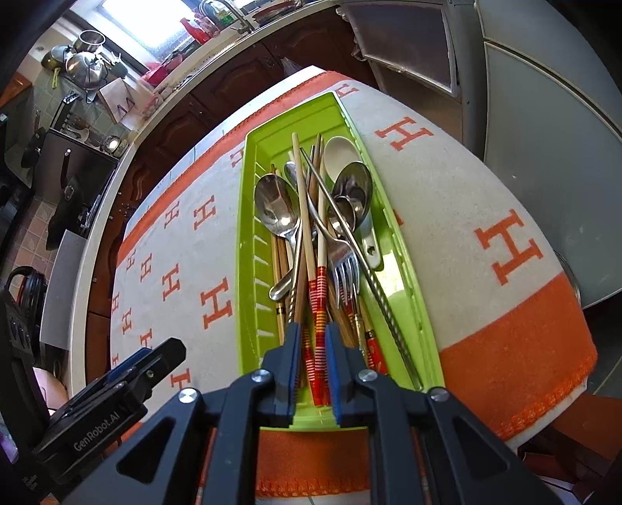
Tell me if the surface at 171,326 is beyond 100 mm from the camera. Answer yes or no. Yes
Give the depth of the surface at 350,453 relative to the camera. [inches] ~5.0 in
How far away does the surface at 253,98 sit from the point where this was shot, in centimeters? ~83.1 cm
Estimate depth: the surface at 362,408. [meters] ~0.068 m
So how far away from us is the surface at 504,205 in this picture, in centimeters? ~13.6 cm
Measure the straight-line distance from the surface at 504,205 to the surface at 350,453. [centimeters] ~21.8 cm
